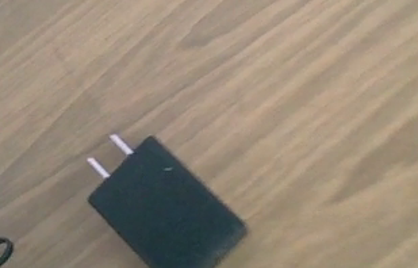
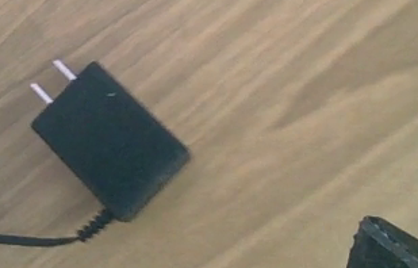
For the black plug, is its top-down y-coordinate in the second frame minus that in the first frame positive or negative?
negative
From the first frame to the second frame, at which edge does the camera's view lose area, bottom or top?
top
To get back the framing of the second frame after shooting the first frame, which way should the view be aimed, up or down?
down
